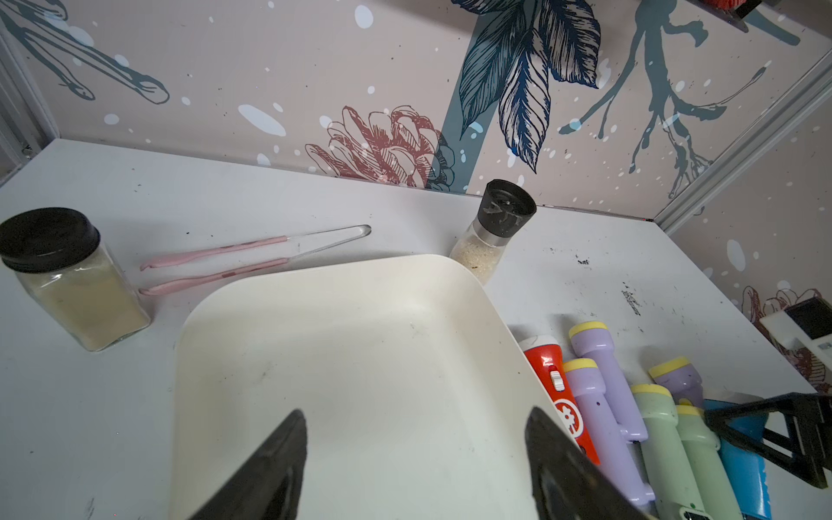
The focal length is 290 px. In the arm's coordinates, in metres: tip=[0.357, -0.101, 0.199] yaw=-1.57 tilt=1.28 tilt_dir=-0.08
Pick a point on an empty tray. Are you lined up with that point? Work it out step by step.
Empty tray: at (360, 337)
Going straight down, the gripper lands at: (344, 507)
Offset right in the image ≈ -0.006 m (measured in the arm's xy plane; from this camera angle, the point appears right of the landing spot)
Offset up in the image ≈ 0.127 m
Image right, in the arm's axes = (cos(yaw), sin(yaw)) = (cos(-1.57), sin(-1.57)) = (0.001, -1.000)
Image up, in the arm's axes = (-sin(yaw), cos(yaw)) = (1.000, 0.001)
Move = offset right × image right + offset up × image up = -0.006 × (0.001, -1.000) + 0.127 × (1.000, 0.001) = (0.127, 0.006) m
New position = tip + move = (0.357, -0.101) + (0.127, 0.006) = (0.484, -0.095) m
Distance to move = √(0.127² + 0.006²) = 0.127 m
Lined up (within 0.02 m)? 0.127 ≥ 0.02, so no
